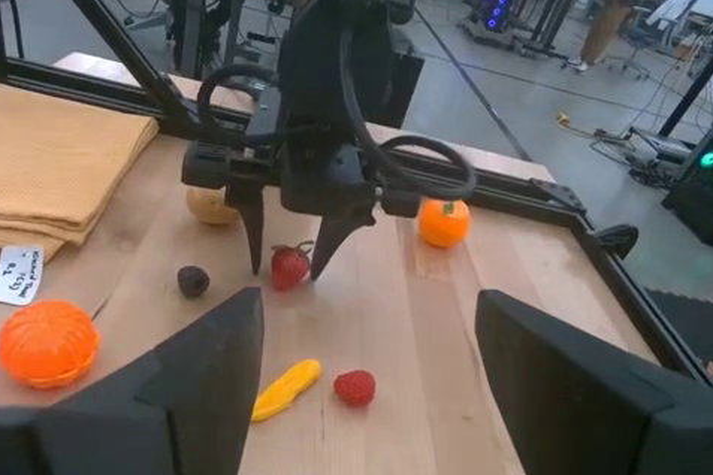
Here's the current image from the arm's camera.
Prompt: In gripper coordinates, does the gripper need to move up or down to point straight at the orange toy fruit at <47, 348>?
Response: down

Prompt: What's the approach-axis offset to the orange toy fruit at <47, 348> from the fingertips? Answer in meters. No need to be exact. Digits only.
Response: 0.13

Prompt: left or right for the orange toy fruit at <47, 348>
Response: left

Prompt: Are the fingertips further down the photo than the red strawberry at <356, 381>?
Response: no

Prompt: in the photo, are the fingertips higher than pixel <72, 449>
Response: yes

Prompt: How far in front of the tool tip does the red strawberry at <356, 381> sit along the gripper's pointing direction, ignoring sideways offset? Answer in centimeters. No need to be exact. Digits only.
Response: 17

